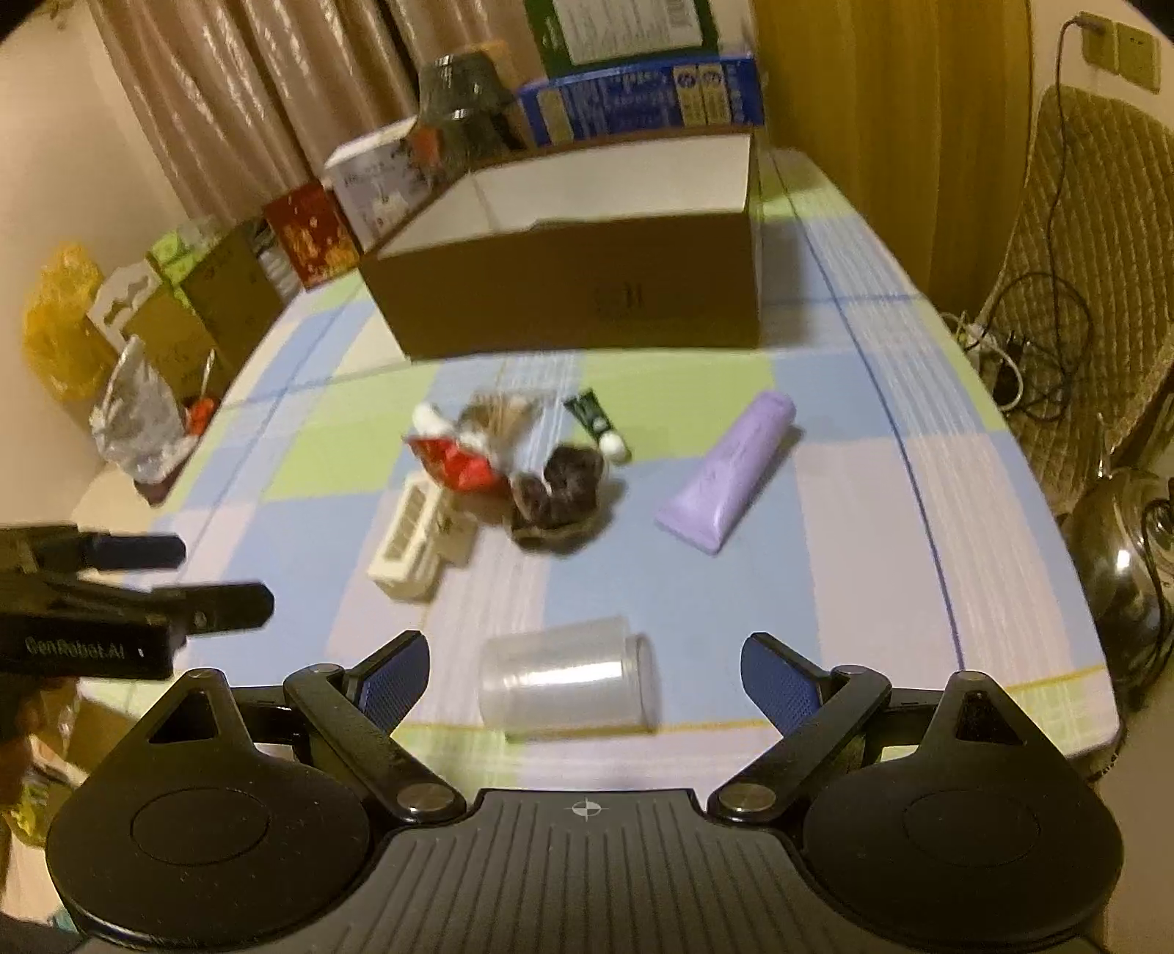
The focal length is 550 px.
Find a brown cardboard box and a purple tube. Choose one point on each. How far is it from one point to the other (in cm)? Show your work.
Brown cardboard box: pixel (625, 240), depth ≈ 34.8 cm
Purple tube: pixel (703, 514), depth ≈ 30.2 cm
Offset in the image plane ≈ 19.3 cm
Depth offset = 34.8 - 30.2 = 4.6 cm
Total distance = √(offset in the image plane² + depth offset²) = √(19.3² + 4.6²) = 19.8 cm
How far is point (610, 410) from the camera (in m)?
0.39
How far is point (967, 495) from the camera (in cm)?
27.1
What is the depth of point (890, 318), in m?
0.39
